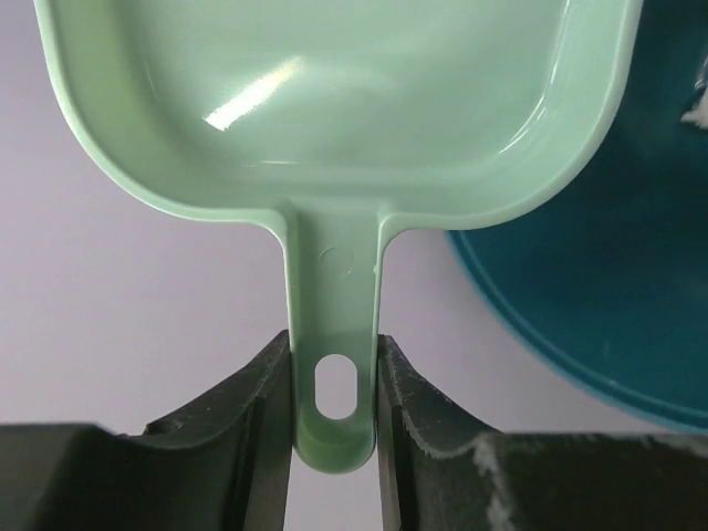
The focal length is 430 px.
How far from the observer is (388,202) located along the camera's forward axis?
117 millimetres

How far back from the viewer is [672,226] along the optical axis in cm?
30.5

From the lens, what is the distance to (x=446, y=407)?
0.083 metres

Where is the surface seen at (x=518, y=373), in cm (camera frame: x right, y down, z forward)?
(12.8, 8.5, 35.1)

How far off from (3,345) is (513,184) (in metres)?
0.434

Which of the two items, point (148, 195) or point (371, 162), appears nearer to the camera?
point (148, 195)

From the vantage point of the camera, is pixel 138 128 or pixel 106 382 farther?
pixel 106 382

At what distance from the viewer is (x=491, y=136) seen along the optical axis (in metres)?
0.131

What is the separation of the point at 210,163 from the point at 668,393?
9.46 inches

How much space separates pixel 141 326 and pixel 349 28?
1.036ft

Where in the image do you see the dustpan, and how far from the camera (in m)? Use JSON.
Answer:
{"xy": [332, 110], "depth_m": 0.130}

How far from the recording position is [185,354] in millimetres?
350

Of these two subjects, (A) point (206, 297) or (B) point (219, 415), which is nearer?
(B) point (219, 415)

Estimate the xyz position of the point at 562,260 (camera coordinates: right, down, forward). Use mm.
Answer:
(134, -6, 286)

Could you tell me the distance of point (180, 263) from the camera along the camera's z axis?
0.344 metres

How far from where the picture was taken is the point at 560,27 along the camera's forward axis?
0.117 metres

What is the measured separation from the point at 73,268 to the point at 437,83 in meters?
0.355

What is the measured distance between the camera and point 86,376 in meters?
0.360
